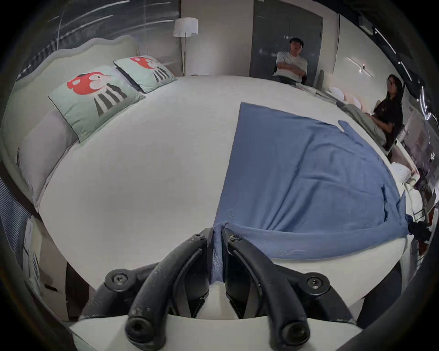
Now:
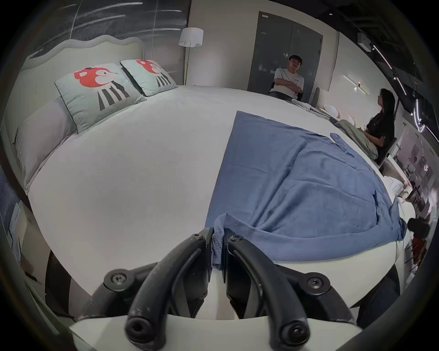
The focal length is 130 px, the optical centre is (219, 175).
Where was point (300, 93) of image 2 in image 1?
[304, 76]
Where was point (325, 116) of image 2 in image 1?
[332, 100]
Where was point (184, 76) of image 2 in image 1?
[183, 65]
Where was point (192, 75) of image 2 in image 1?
[191, 64]
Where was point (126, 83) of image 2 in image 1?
[122, 83]
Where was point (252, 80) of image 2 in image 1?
[254, 64]
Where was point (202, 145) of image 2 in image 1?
[207, 147]
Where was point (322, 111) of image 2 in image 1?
[328, 95]
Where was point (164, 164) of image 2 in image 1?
[171, 173]
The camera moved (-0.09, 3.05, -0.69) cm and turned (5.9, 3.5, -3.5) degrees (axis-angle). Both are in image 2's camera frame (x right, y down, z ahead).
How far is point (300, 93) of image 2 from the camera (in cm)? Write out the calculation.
Match in image 1: (304, 76)
Lens distortion: too large to triangulate
Depth ≈ 137.3 cm
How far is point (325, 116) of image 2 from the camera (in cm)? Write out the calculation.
Match in image 1: (332, 100)
Lens distortion: too large to triangulate
Depth ≈ 83.0 cm
